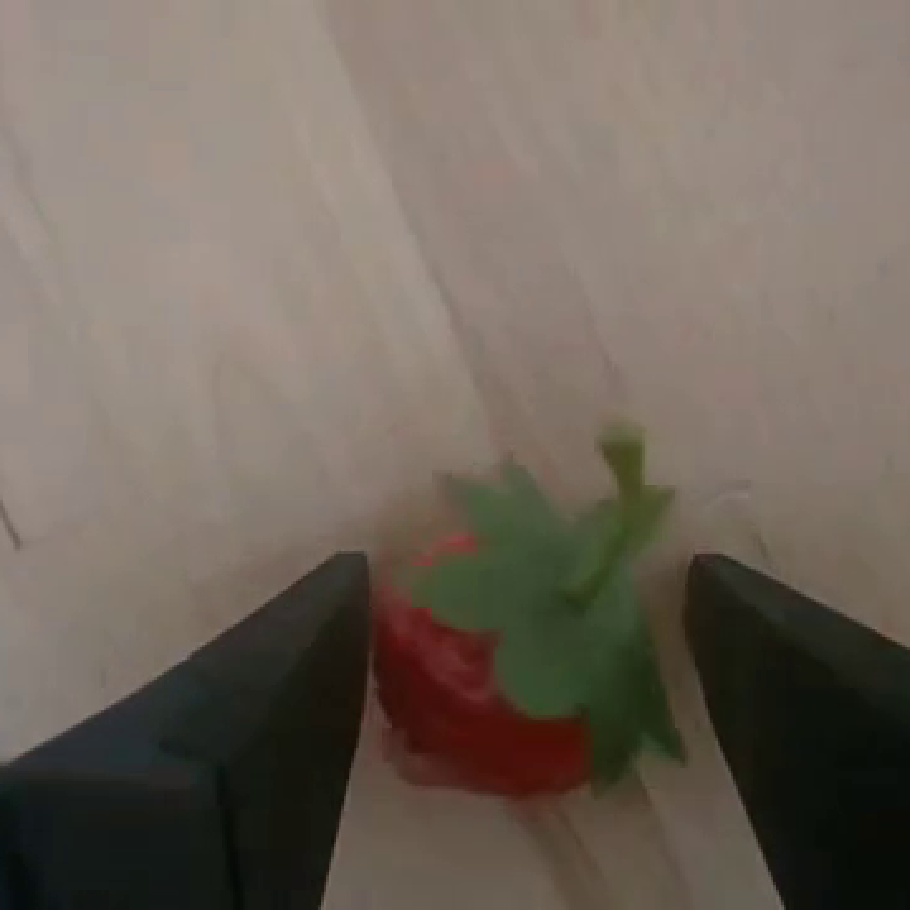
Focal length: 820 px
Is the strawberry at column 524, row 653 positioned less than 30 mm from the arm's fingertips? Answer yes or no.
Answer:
Yes
